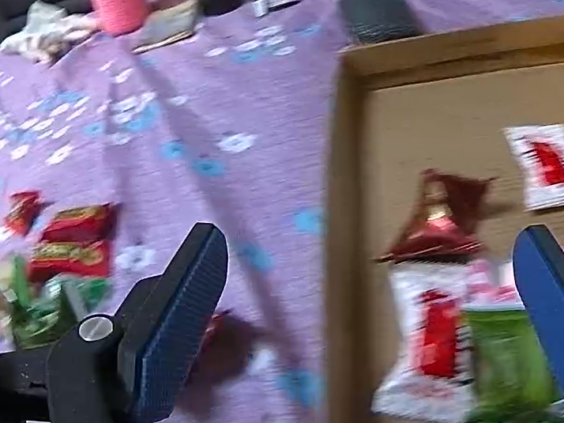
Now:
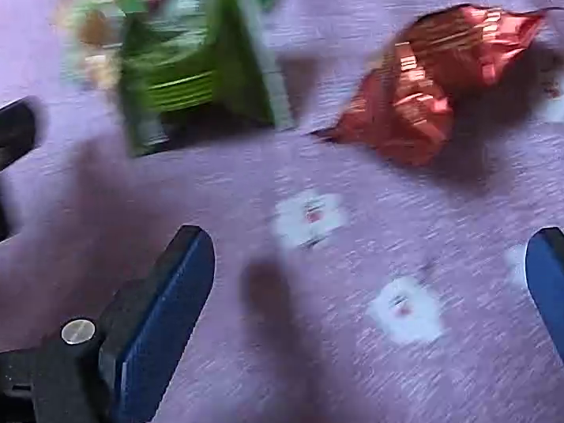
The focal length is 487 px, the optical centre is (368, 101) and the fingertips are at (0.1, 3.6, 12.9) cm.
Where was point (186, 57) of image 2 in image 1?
[48, 329]
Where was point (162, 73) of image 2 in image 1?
[36, 338]
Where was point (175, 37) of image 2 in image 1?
[46, 315]
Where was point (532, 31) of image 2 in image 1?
[214, 325]
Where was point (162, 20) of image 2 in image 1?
[40, 302]
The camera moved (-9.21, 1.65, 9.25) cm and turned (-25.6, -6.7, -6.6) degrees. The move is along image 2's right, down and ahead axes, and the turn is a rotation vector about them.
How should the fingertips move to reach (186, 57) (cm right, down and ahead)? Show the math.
Same point in image 1: (48, 329)
Lens distortion: too large to triangulate
Depth by eye ≈ 13.6 cm
Right of the camera ≈ -5.4 cm
Down from the camera ≈ -1.3 cm
Offset = (right, down, depth) − fingertips = (-5.4, -1.3, 13.6) − (0.1, 3.6, 12.9) = (-5.5, -4.9, 0.7) cm
If I closed now, would that point be between the fingertips? no
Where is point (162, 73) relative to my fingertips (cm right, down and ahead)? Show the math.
Same point in image 1: (36, 338)
Lens distortion: too large to triangulate
Depth by eye ≈ 13.5 cm
Right of the camera ≈ -6.1 cm
Down from the camera ≈ -0.8 cm
Offset = (right, down, depth) − fingertips = (-6.1, -0.8, 13.5) − (0.1, 3.6, 12.9) = (-6.2, -4.4, 0.6) cm
If I closed now, would that point be between the fingertips? no
